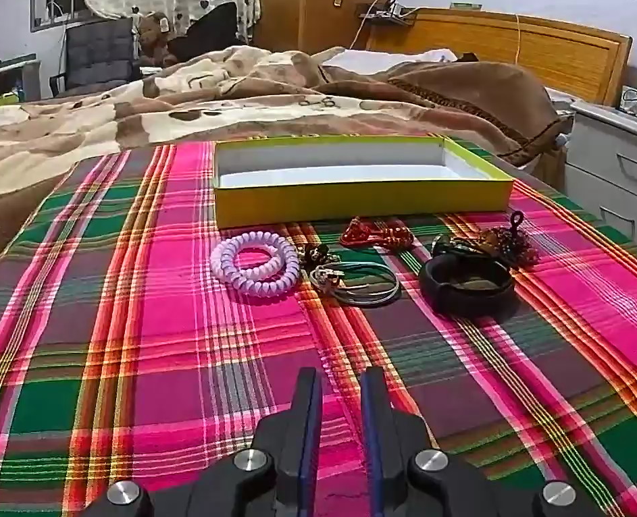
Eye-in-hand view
### Checking: how far is the spot at pixel x=520, y=60 from my camera right now? (Unit: metres) Leave out the unit.
1.33

### Estimate, in the real 3D scene, the distance from the spot at pixel x=369, y=88 to the spot at pixel x=367, y=57. (Unit: metres) Leave out the unit.
0.67

### the camera and the spot at pixel x=215, y=129 less than 1.3 m apart?
yes

### Of the spot at pixel x=407, y=402 and the spot at pixel x=369, y=88, which lies nearer to the camera?
spot at pixel x=407, y=402

### Can you tell if the spot at pixel x=489, y=422 is more than 0.08 m away from the camera?
yes

